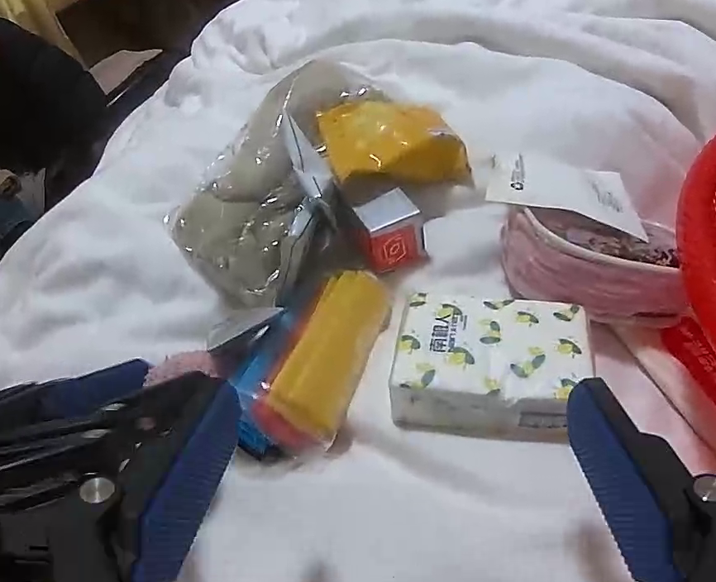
- What's the as-the-crow-flies distance from the spot at column 49, row 35 to the spot at column 295, row 107, in cm?
- 189.4 cm
- Estimate the camera's range to the spot at column 3, row 67. (Unit: cm)
- 98.9 cm
- depth from camera for the spot at column 211, row 408
(Unit: cm)
- 10.6 cm
- What's the depth to the spot at column 49, row 35, in cm?
- 153.1 cm
- Where along the depth axis is the spot at column 246, row 112, counting from the camera, in cm?
- 36.6 cm
